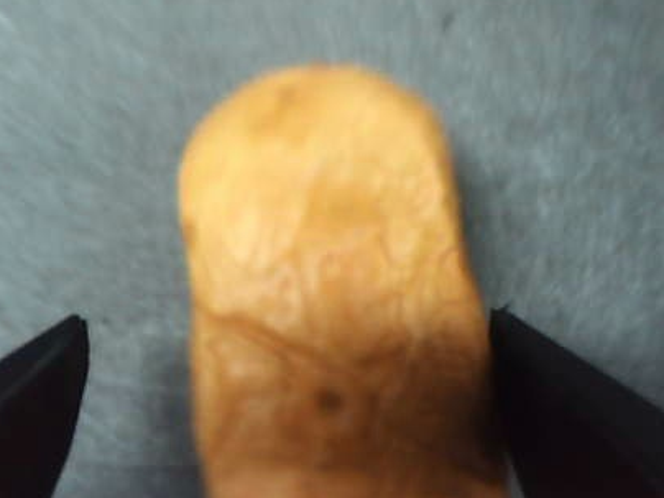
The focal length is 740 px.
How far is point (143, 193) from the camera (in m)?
0.157
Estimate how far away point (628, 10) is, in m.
0.174
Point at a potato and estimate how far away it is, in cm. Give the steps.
Pixel: (332, 329)
Endpoints: (192, 326), (482, 305)
Size in pixels = √((482 − 192)² + (326 − 305)²) = 291 px
Physical size ≈ 4.1 cm
Depth = focal length × physical size ÷ size in pixels = 740 × 4.1 ÷ 291 = 10.4 cm
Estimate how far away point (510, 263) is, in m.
0.160
